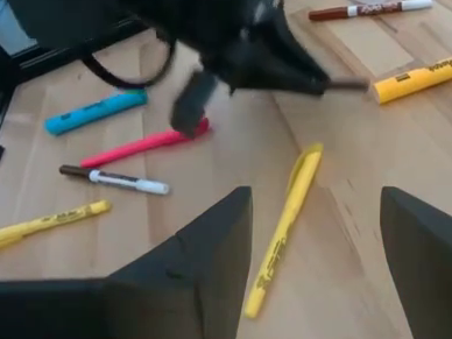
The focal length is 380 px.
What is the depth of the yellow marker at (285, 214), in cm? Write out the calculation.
Real span ≈ 13.5 cm
Endpoints: (246, 315), (314, 144)
Span in the image = √((314 − 246)² + (315 − 144)²) = 184 px
Depth = focal length × real span ÷ span in the image = 380 × 13.5 ÷ 184 = 27.9 cm
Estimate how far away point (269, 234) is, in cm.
26.9
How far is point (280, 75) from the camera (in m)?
0.311
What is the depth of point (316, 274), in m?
0.240
